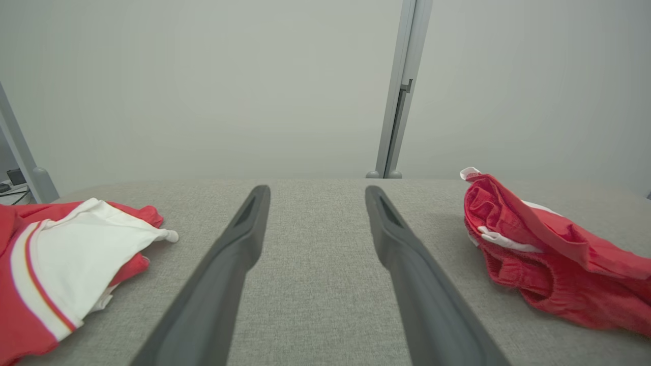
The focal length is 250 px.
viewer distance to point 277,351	18cm
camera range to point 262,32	55cm
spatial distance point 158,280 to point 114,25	61cm
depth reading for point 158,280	22cm
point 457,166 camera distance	74cm
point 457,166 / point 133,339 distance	80cm
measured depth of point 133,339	18cm
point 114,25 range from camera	52cm
